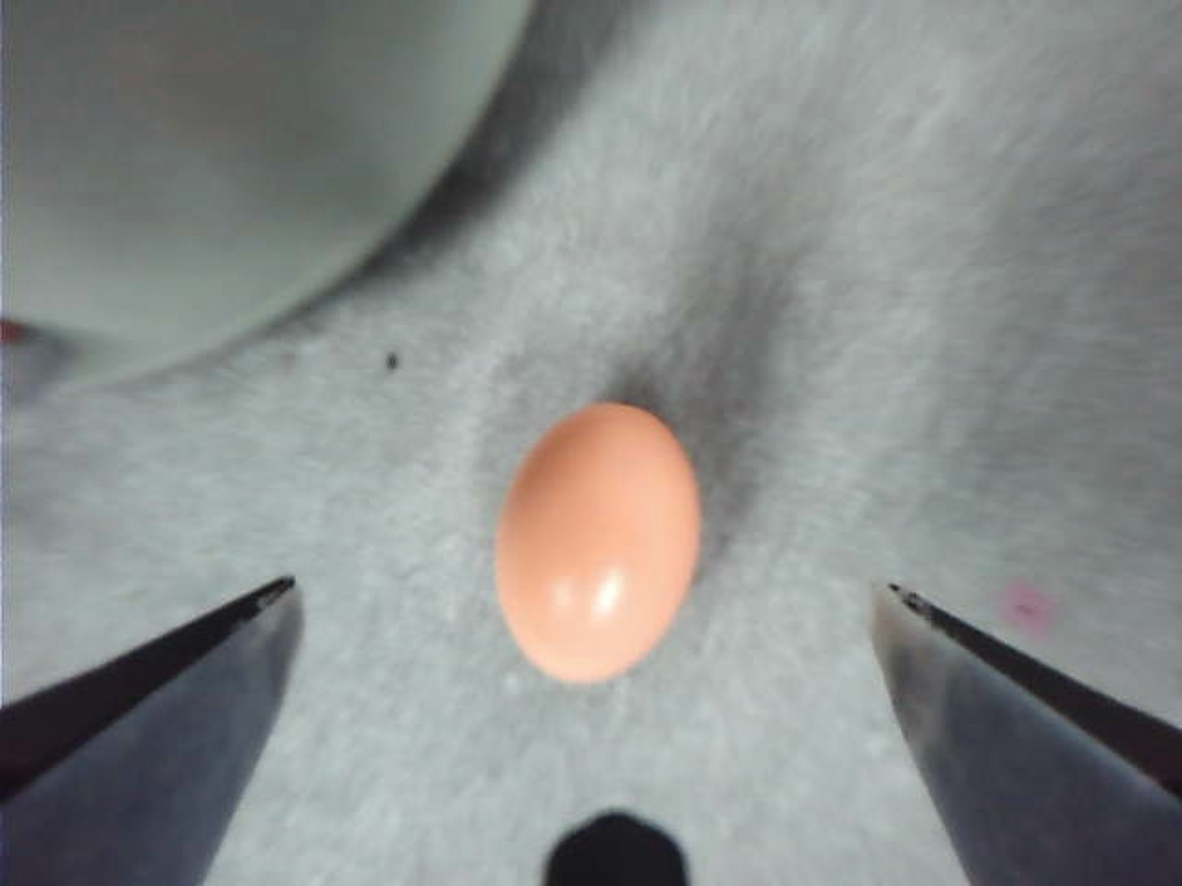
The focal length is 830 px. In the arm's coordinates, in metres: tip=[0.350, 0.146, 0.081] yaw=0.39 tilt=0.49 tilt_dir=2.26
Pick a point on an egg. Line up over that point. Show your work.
Egg: at (601, 517)
Spot straight below the gripper: (628, 586)
Gap right in the image ≈ -0.006 m
Gap up in the image ≈ 0.014 m
Image right, in the arm's axes = (cos(yaw), sin(yaw)) = (cos(0.39), sin(0.39)) = (0.925, 0.380)
Image up, in the arm's axes = (-sin(yaw), cos(yaw)) = (-0.380, 0.925)
Move = gap right × image right + gap up × image up = -0.006 × (0.925, 0.380) + 0.014 × (-0.380, 0.925) = (-0.011, 0.011) m
Goal = tip + move = (0.350, 0.146) + (-0.011, 0.011) = (0.339, 0.157) m
Length of the move = √((-0.011)² + 0.011²) = 0.016 m
Lined up already (within 0.02 m)? 0.016 < 0.02, so yes
